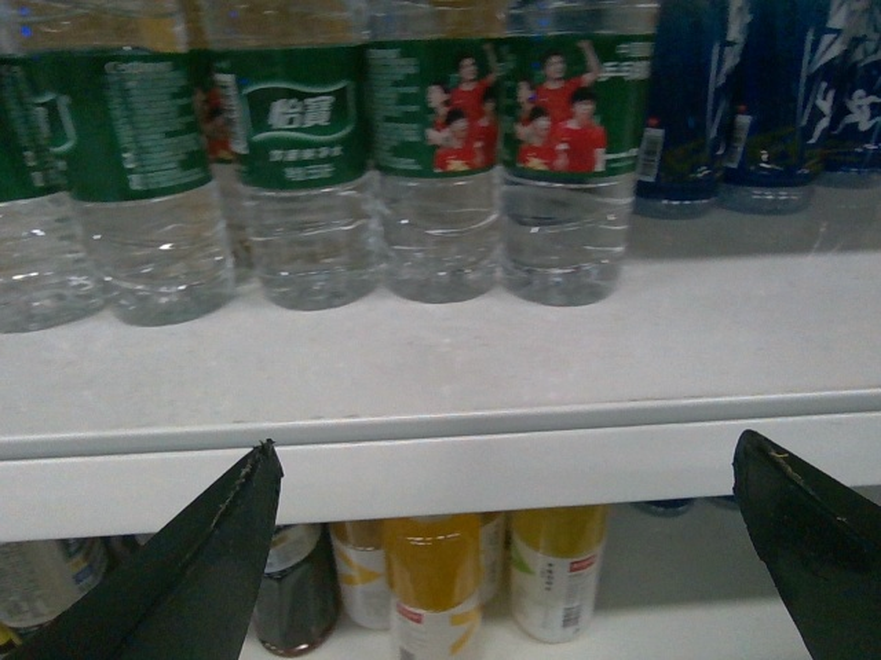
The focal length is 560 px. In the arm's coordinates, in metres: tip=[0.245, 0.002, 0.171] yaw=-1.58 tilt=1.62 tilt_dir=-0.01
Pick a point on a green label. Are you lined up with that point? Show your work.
Green label: at (292, 99)
Spot straight below the gripper: (496, 653)
Gap right in the picture ≈ -0.071 m
Gap up in the picture ≈ 0.157 m
Picture right, in the arm's axes = (cos(yaw), sin(yaw)) = (cos(-1.58), sin(-1.58)) = (-0.009, -1.000)
Picture up, in the arm's axes = (-sin(yaw), cos(yaw)) = (1.000, -0.009)
Move = gap right · picture right + gap up · picture up = -0.071 · (-0.009, -1.000) + 0.157 · (1.000, -0.009) = (0.158, 0.070) m
Goal = tip + move = (0.245, 0.002) + (0.158, 0.070) = (0.403, 0.072) m
Distance to move = √(0.158² + 0.070²) = 0.173 m
Lined up (within 0.02 m)? 0.173 ≥ 0.02, so no
